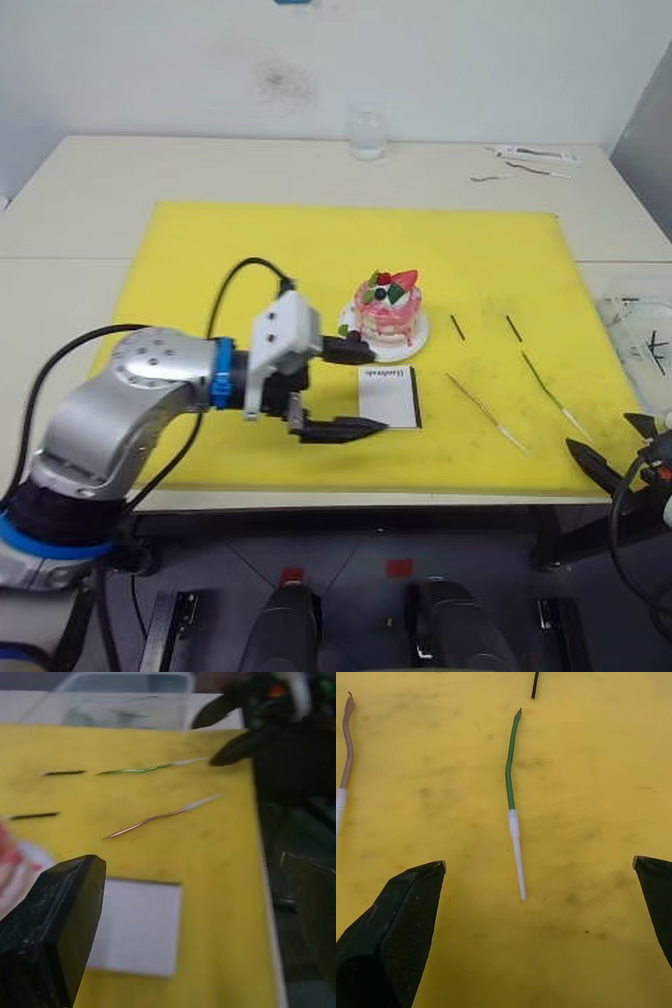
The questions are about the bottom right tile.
The tan candle @ (349, 750) — depth (meters)? Reply in plain English.
=> Close to 0.153 meters.
Now find how far the green candle @ (508, 777) is from the tan candle @ (349, 750). Give it in meters. Reply in plain English.
=> That's roughly 0.089 meters.
The surface at (545, 894) is it farther from camera than the green candle @ (508, 777)? (Y/N)
=> N.
Depth of the surface at (651, 904) from the viewer (meters)? Reply in plain English.
=> It's about 0.090 meters away.
